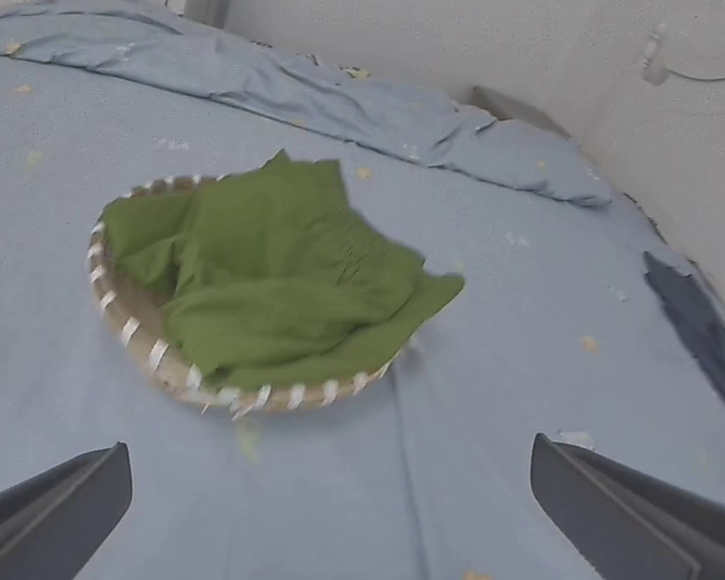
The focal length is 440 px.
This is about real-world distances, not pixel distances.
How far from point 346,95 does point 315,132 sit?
11.9 centimetres

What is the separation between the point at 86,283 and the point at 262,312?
7.71 inches

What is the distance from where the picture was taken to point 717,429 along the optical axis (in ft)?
1.895

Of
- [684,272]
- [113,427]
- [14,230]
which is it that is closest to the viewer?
[113,427]

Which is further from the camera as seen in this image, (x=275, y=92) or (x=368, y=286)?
(x=275, y=92)

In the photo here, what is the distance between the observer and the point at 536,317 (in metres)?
0.614

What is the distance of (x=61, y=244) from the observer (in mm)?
389

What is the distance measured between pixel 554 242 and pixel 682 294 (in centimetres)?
35.9

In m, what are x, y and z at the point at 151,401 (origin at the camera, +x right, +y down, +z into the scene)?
(-0.164, 0.092, 0.322)

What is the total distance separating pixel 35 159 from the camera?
1.503 feet

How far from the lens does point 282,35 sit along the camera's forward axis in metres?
1.574

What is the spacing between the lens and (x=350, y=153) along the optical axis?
0.791 metres

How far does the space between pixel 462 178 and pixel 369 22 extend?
1.092 m

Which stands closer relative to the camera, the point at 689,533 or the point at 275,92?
the point at 689,533

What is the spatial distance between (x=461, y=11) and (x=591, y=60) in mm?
607

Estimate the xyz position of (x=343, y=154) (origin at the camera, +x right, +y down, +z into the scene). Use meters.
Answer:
(-0.033, -0.245, 0.773)

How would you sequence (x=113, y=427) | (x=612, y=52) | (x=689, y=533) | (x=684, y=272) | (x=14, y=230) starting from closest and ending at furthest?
1. (x=689, y=533)
2. (x=113, y=427)
3. (x=14, y=230)
4. (x=684, y=272)
5. (x=612, y=52)

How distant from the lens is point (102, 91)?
64.0cm

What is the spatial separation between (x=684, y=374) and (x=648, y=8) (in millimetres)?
1475

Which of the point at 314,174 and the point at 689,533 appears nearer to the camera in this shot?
the point at 689,533

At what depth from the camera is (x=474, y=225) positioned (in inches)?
29.80

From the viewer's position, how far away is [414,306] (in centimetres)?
38.4

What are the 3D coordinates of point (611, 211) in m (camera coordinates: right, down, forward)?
(0.721, -0.210, 1.163)
